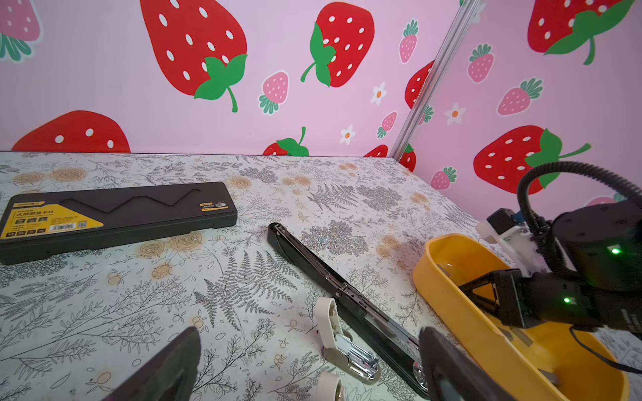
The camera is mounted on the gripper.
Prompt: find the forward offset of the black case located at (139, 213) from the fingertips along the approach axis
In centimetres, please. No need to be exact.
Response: 21

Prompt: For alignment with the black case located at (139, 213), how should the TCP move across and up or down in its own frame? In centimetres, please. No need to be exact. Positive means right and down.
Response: [-23, 5]

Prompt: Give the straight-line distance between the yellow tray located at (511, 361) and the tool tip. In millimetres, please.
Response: 305

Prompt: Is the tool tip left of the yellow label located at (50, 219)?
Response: nope

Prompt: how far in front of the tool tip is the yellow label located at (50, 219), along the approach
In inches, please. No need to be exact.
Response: 7

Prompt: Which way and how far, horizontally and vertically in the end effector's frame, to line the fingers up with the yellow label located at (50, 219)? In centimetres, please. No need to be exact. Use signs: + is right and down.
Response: [-30, 4]

